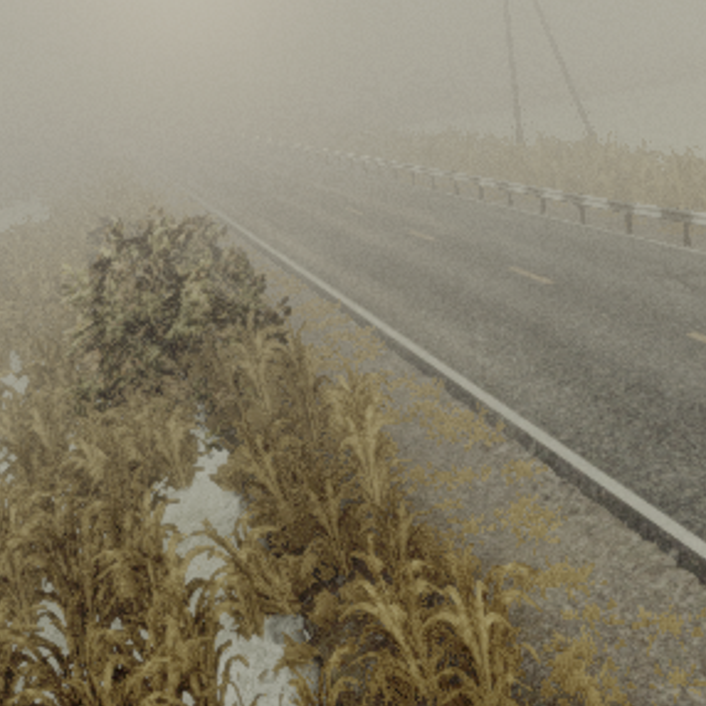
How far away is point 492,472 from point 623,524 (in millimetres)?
2056

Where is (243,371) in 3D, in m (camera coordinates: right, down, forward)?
(-1.71, 0.21, 13.04)

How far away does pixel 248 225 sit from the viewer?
95.7 feet

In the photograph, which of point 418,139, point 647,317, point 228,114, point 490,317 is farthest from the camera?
point 228,114

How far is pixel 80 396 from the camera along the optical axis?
42.9 feet

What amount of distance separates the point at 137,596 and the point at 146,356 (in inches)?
203

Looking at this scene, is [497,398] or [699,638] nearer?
[699,638]

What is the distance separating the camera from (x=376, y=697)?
7886mm

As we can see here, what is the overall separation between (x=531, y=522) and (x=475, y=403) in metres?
3.16

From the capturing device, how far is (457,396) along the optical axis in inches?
509

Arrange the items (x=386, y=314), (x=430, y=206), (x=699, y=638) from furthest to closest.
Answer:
(x=430, y=206), (x=386, y=314), (x=699, y=638)

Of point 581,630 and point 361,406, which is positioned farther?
point 361,406

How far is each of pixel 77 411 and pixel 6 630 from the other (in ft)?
19.6

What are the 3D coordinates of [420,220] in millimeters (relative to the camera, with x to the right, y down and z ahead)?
(2160, -4221, 24419)

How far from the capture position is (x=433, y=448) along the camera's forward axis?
11.7 meters

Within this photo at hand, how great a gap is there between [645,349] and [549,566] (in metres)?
5.21

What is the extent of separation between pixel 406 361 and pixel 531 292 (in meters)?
3.41

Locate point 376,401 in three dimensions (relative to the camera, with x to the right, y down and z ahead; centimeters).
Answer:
(32, 54, 1007)

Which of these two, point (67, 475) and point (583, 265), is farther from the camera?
point (583, 265)

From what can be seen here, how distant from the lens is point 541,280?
55.1 ft

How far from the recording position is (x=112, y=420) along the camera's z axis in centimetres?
1270
